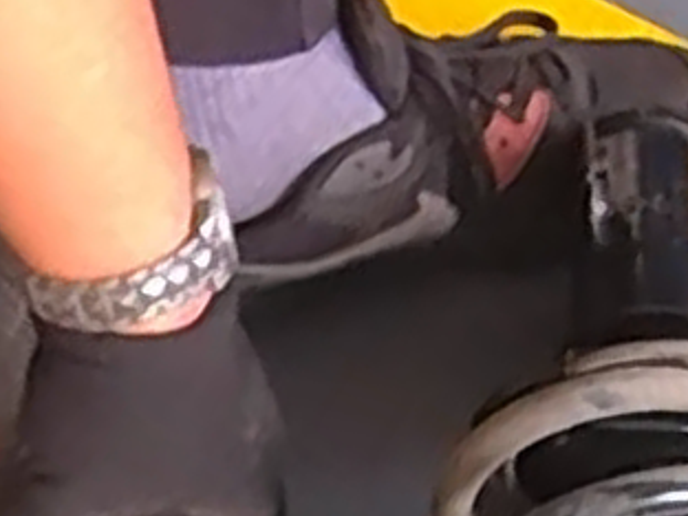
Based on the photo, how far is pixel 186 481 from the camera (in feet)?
1.55

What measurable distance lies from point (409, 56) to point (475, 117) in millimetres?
35

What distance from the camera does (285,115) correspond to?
0.55 meters

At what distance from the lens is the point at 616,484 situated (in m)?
0.42

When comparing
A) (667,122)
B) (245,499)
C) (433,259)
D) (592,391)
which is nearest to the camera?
(592,391)

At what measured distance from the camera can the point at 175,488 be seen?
0.47 metres

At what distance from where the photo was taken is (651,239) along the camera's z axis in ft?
1.74

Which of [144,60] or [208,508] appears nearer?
[144,60]

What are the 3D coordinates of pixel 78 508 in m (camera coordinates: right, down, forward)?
(-0.080, 0.076, 0.469)

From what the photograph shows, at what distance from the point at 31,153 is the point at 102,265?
46 millimetres

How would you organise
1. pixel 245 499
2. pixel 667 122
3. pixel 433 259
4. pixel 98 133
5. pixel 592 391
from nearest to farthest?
pixel 98 133, pixel 592 391, pixel 245 499, pixel 667 122, pixel 433 259

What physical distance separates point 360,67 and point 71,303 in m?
0.17

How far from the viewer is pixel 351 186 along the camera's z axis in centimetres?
56.5

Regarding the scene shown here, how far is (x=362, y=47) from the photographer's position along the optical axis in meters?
0.56

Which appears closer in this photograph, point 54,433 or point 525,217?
point 54,433

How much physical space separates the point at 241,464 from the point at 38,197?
0.408ft

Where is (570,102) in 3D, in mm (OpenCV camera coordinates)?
(91, -63, 603)

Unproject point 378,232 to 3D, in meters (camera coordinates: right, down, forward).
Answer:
(0.014, -0.010, 0.596)

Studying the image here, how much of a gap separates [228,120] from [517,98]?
119mm

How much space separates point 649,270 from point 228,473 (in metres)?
0.17

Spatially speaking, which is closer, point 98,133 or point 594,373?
point 98,133

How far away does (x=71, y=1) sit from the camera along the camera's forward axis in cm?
38.0

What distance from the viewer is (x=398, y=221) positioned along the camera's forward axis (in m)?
0.60
